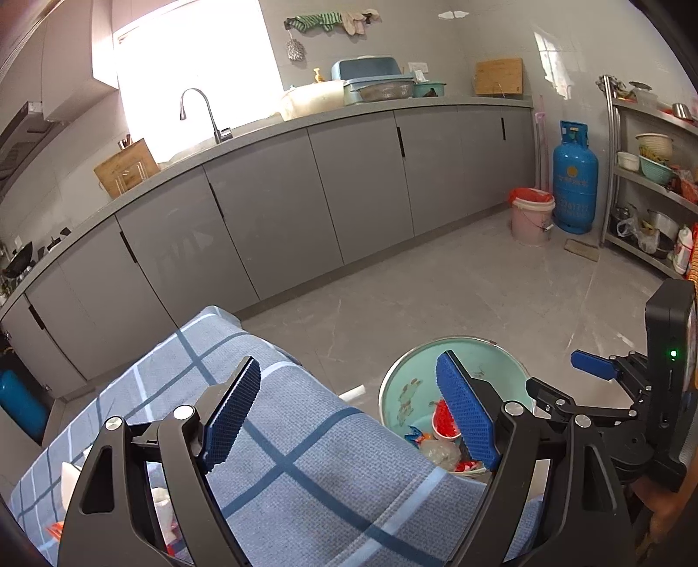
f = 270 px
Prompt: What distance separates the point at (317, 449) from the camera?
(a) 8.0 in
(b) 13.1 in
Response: a

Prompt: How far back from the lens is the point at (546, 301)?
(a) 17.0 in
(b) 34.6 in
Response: b

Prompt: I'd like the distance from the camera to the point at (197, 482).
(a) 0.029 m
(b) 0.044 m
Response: b

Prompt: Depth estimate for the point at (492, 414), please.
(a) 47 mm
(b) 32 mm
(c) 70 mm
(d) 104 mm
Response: c

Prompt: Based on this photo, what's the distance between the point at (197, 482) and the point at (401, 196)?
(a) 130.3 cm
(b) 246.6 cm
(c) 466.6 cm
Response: a

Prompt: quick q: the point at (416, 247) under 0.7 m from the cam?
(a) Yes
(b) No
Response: b

